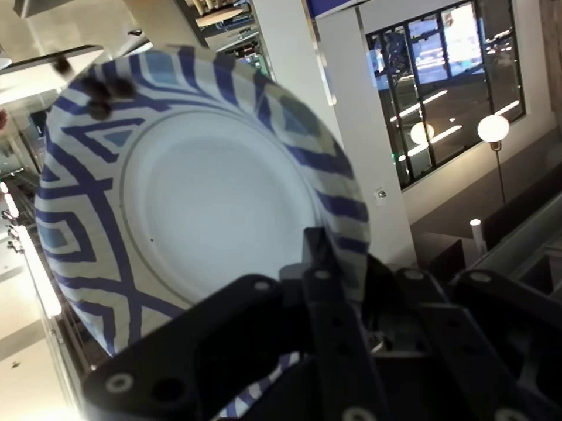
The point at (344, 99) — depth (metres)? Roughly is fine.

From the lens, the point at (344, 99) is about 3.3 m away.

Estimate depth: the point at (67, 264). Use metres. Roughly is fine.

The distance from the camera to the point at (67, 264) is 0.2 m.

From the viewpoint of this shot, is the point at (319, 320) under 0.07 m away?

Nope

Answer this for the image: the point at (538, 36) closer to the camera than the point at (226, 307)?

Nope

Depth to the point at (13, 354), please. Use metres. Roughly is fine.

From the viewpoint of this photo, the point at (13, 354) is 3.8 m away.

